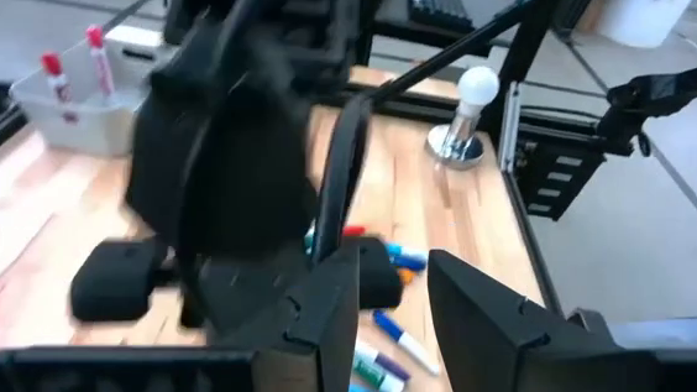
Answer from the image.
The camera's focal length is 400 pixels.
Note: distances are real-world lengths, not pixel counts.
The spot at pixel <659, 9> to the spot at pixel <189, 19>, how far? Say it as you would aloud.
Four hundred forty-five centimetres
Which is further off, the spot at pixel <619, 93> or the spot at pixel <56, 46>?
The spot at pixel <56, 46>
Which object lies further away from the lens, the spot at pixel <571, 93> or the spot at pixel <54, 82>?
The spot at pixel <571, 93>
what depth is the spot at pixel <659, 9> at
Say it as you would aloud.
Three hundred thirty-five centimetres
